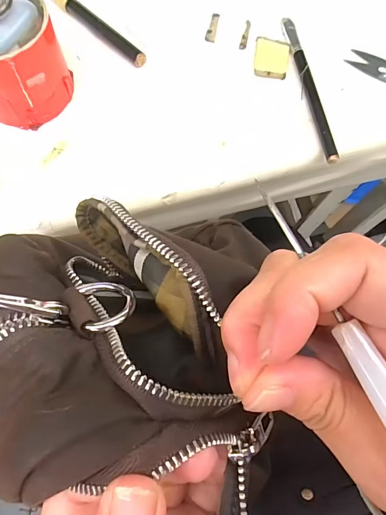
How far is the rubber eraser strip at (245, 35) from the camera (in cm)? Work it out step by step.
Opposite edges: (249, 20), (241, 50)
Physical size parallel to the image plane ~ 2.8 cm
Apparent size = sqrt((249 - 241)**2 + (50 - 20)**2) = 31 px
Focal length ~ 360 px
Distance = focal length * physical size / apparent size = 360 * 2.8 / 31 = 32.5 cm
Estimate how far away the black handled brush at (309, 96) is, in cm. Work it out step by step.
Opposite edges: (286, 17), (333, 162)
Physical size parallel to the image plane ~ 13.3 cm
Apparent size = sqrt((333 - 286)**2 + (162 - 17)**2) = 152 px
Distance = focal length * physical size / apparent size = 360 * 13.3 / 152 = 31.5 cm
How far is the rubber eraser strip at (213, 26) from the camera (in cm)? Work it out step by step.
Opposite edges: (215, 13), (209, 42)
Physical size parallel to the image plane ~ 2.8 cm
Apparent size = sqrt((215 - 209)**2 + (42 - 13)**2) = 30 px
Distance = focal length * physical size / apparent size = 360 * 2.8 / 30 = 33.6 cm
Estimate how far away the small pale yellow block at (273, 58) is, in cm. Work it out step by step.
Opposite edges: (270, 39), (270, 78)
Physical size parallel to the image plane ~ 3.6 cm
Apparent size = 78 - 39 = 39 px
Distance = focal length * physical size / apparent size = 360 * 3.6 / 39 = 33.2 cm
